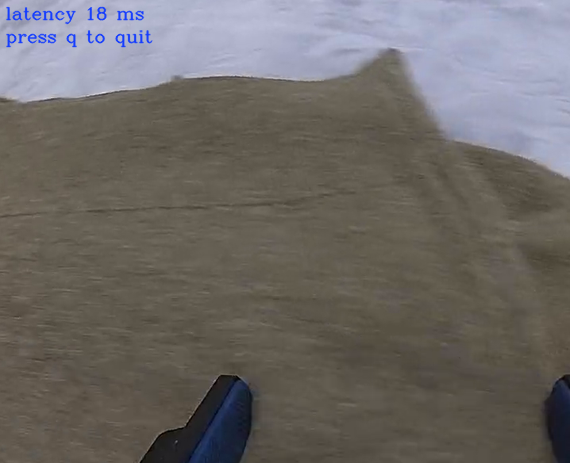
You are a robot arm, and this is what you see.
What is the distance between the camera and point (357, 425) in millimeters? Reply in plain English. Its depth is about 109 mm.
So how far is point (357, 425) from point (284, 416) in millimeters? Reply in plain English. It comes to 18 mm.
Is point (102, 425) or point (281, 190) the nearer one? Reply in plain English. Point (102, 425) sits closer.
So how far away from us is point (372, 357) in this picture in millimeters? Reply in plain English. It's about 119 mm away.
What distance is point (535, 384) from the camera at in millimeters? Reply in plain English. Its depth is about 105 mm.
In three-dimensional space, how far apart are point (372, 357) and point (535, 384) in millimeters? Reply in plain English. I'd say 42 mm.
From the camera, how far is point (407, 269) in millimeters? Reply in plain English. Roughly 133 mm from the viewpoint.
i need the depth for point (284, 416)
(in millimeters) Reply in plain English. Close to 114 mm.
